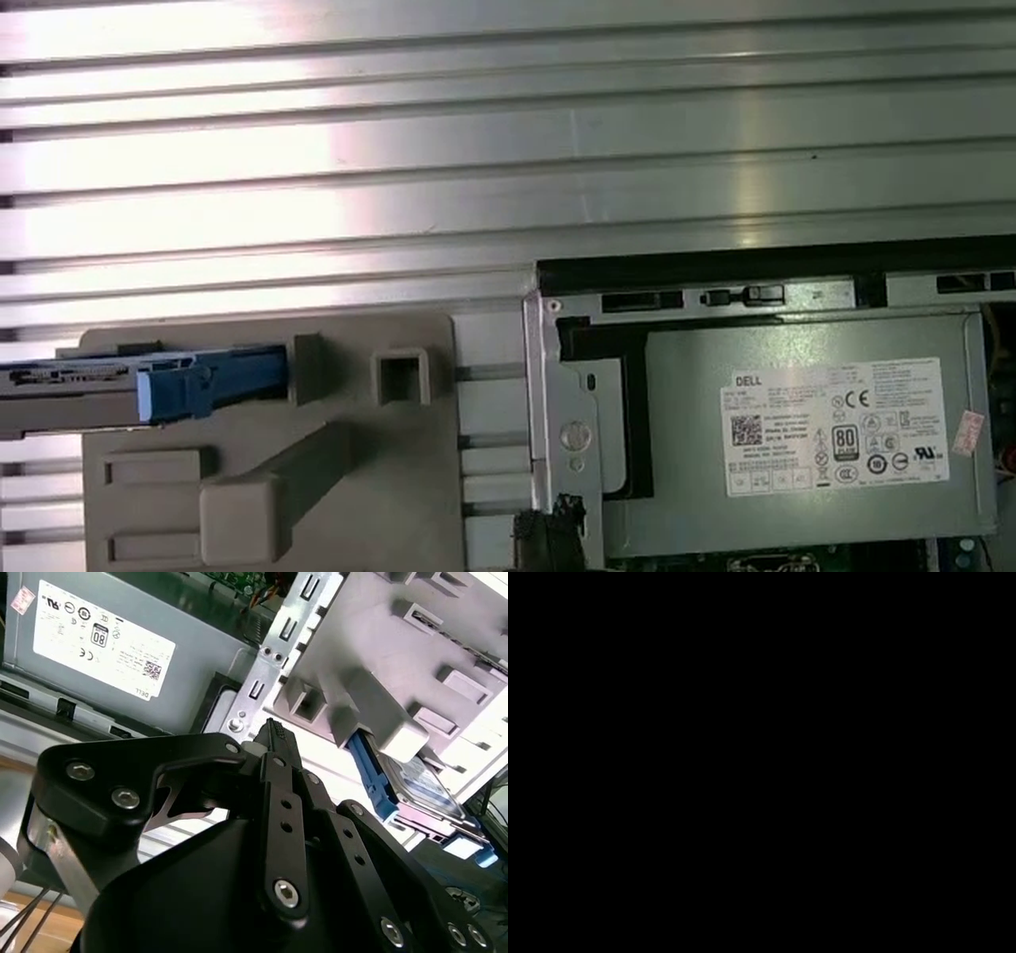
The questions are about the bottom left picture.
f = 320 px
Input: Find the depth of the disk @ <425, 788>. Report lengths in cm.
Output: 28.6 cm
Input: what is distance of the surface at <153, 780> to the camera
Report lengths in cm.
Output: 8.4 cm
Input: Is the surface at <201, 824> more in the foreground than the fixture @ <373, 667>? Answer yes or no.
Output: No
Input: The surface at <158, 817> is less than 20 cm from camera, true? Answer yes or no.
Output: Yes
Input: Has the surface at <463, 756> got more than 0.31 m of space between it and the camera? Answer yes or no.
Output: Yes
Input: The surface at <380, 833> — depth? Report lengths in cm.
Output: 10.8 cm
